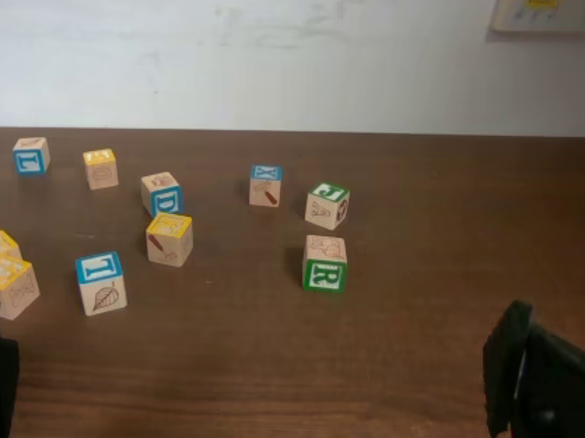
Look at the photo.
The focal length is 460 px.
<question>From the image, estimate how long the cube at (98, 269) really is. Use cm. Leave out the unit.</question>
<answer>4.1</answer>
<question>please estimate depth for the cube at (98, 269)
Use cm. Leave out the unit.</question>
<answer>32.4</answer>
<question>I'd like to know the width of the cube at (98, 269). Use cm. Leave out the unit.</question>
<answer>2.9</answer>
